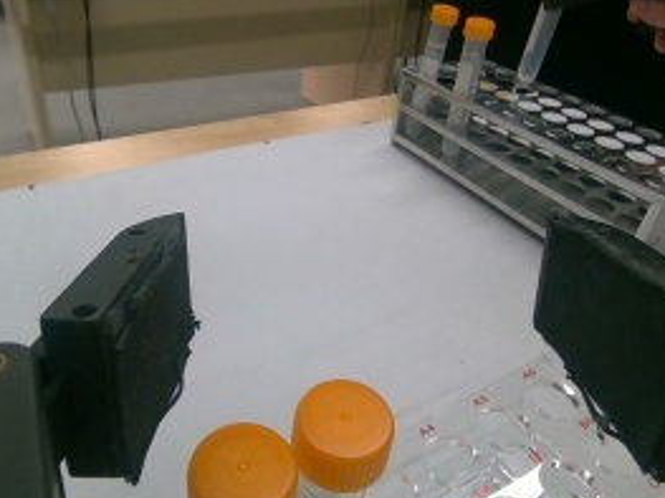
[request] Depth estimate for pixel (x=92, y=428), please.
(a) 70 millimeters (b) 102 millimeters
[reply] (a)
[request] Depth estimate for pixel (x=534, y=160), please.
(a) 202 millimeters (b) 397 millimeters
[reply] (b)
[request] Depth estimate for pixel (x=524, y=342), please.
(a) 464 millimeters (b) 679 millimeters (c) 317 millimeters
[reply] (c)
